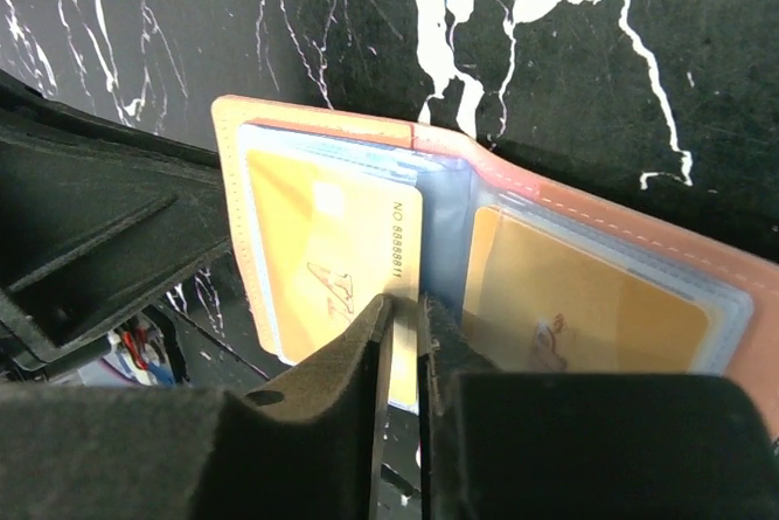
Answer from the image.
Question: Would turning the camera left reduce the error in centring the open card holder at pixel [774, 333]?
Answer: no

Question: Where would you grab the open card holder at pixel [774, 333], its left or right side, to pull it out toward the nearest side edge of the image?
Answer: right

